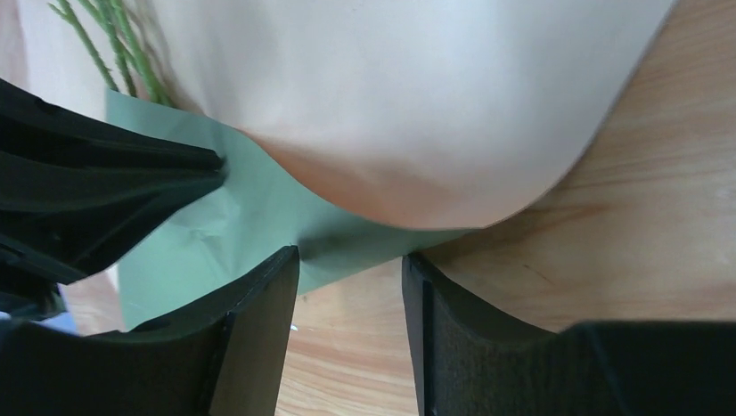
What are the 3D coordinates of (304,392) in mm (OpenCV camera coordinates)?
(-38, 111, 229)

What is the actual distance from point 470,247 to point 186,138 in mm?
179

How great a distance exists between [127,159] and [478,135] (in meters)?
0.155

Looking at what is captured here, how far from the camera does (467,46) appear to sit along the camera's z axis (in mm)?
119

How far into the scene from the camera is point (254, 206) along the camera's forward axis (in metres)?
0.203

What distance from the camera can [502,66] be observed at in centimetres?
11.4

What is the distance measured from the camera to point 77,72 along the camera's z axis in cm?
33.6

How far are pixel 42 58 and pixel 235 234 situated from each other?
1.171ft

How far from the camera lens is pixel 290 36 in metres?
0.164

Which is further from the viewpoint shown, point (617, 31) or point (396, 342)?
point (396, 342)

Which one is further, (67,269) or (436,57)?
(67,269)

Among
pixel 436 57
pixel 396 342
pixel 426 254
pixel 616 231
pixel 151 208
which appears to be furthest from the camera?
pixel 151 208

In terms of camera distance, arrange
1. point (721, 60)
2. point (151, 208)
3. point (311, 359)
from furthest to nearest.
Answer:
1. point (311, 359)
2. point (151, 208)
3. point (721, 60)

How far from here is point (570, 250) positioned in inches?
4.50

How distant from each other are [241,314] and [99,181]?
11.0 centimetres

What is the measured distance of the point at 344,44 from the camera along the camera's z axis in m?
0.147

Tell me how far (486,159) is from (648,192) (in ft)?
0.145

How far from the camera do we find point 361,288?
176 mm

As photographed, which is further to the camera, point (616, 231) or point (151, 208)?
point (151, 208)

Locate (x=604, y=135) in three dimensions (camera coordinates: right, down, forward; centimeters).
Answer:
(6.3, -1.9, 10.2)

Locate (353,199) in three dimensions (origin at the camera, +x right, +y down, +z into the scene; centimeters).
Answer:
(-0.6, -0.4, 16.5)

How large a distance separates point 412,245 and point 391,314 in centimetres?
4.1

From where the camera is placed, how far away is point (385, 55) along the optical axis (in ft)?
0.451
